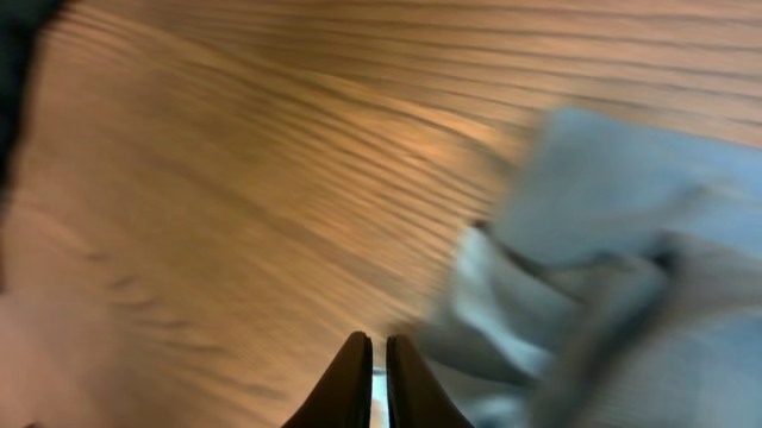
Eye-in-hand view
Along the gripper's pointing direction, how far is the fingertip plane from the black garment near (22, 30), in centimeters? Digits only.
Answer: 23.4
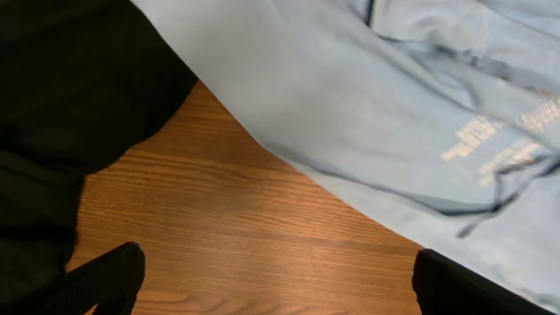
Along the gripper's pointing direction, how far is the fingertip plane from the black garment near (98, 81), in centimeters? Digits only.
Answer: 15.7
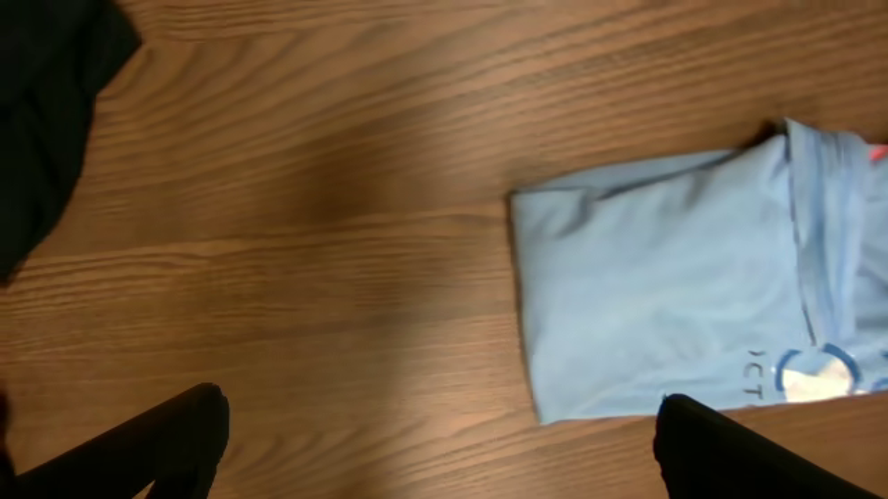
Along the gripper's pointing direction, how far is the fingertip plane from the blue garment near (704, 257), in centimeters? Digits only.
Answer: 21.2
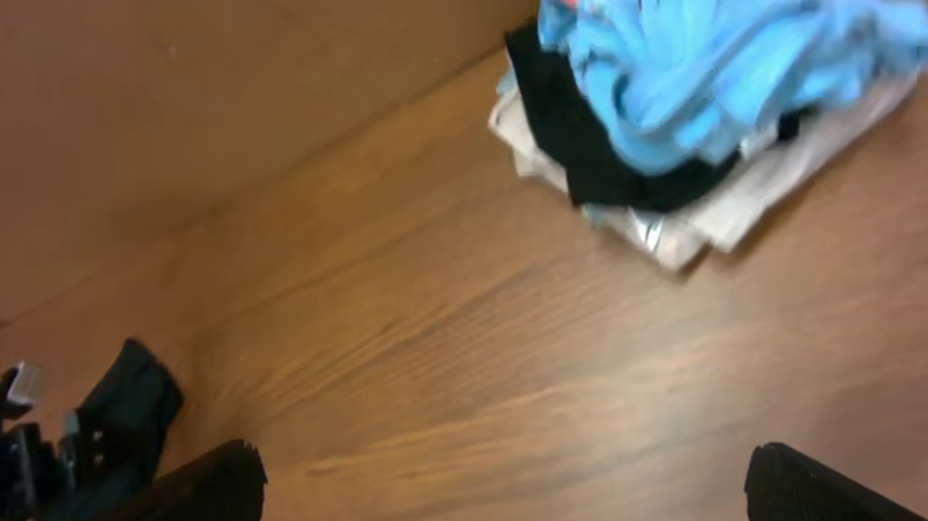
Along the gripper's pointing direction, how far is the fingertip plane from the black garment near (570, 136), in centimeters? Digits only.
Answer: 33.9
